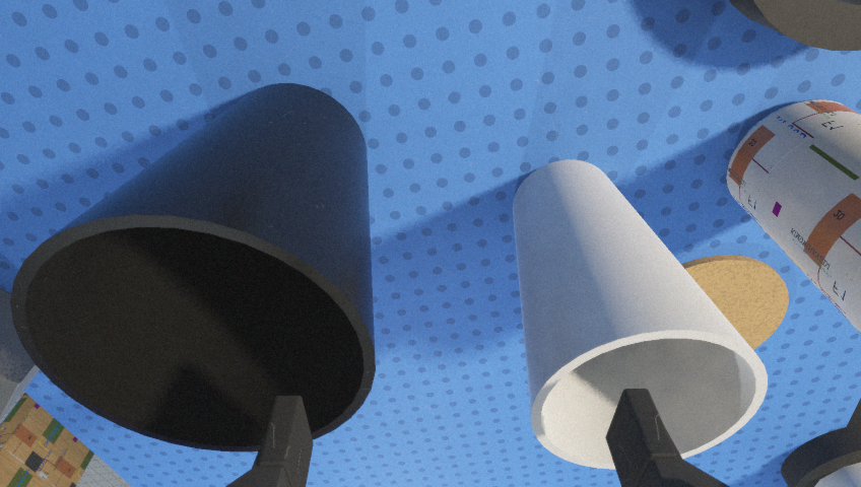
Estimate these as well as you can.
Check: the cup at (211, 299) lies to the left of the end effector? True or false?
true
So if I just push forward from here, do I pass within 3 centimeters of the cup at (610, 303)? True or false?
false
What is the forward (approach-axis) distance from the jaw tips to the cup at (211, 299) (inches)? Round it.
Estimated 2 inches.
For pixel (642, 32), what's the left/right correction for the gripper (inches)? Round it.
It comes to 3 inches right.
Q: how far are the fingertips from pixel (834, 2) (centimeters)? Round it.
18 centimeters from the fingertips.
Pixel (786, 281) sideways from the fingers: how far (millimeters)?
About 184 millimeters right, I think.
